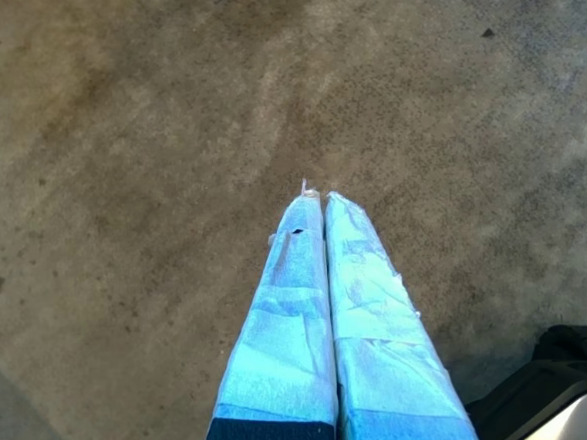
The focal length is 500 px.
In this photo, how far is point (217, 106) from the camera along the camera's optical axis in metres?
0.595

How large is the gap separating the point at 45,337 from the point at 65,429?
0.116 m

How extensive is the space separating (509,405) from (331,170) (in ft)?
1.038

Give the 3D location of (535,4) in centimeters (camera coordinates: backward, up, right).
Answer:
(-60.7, 25.7, 28.7)

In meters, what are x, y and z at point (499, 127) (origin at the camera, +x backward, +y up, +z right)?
(-0.606, 0.110, 0.245)

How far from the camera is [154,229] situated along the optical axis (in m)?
0.592

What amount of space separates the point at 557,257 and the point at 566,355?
0.128 meters

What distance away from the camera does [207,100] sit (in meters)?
0.594

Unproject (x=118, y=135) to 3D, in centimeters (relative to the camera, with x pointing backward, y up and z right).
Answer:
(-59.1, 10.2, -21.1)

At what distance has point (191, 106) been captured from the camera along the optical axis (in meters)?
0.594

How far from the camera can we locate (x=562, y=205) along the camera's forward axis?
1.996 ft

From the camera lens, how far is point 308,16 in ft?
1.964

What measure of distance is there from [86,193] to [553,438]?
0.529 meters

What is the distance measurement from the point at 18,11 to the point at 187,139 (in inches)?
9.96

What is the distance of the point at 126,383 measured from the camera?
59.2cm

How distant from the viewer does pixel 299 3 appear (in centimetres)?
59.8

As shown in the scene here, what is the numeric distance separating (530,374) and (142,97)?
50.1cm

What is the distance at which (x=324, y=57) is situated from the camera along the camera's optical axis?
59.9 centimetres
